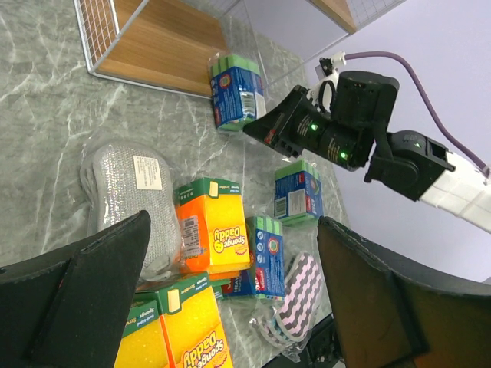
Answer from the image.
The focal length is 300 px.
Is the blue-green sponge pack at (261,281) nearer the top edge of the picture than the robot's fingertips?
no
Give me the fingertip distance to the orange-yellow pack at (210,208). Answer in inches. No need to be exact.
about 10 in
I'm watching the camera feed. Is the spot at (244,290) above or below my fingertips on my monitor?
below
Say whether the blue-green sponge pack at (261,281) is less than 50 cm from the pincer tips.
yes
